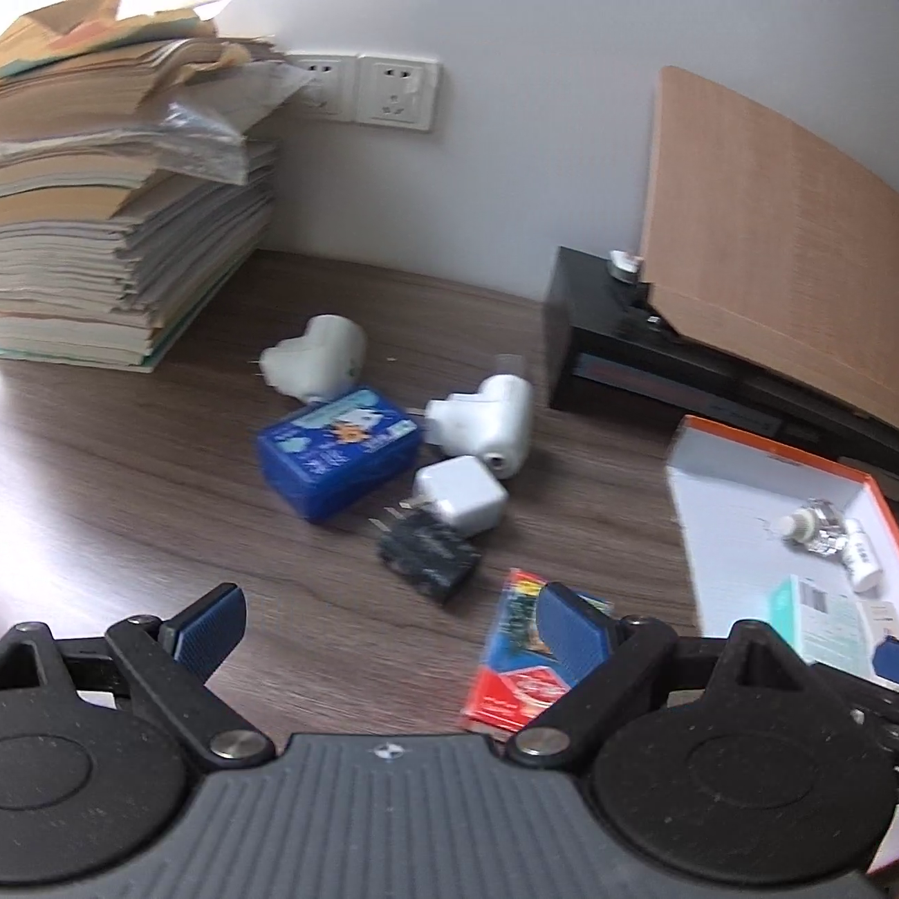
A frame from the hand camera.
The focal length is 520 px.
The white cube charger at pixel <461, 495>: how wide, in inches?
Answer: 2.2 inches
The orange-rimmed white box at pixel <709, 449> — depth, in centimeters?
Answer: 34.6 centimeters
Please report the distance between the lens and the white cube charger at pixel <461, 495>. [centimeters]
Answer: 28.6 centimeters
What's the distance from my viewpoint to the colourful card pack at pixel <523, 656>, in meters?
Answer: 0.229 meters
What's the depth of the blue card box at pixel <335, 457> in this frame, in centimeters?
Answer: 28.9 centimeters
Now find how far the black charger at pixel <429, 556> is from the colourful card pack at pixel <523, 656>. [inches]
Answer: 2.8 inches
